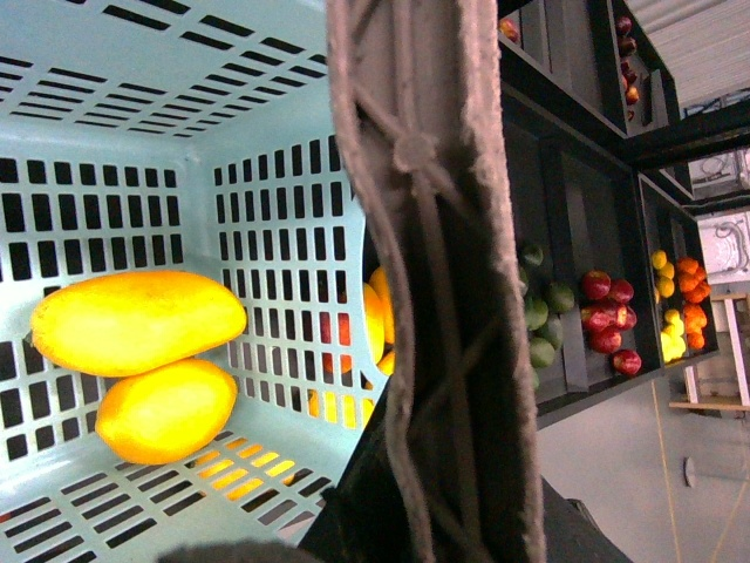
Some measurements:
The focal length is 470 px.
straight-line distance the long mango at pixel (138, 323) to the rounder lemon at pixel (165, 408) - 5.5 cm
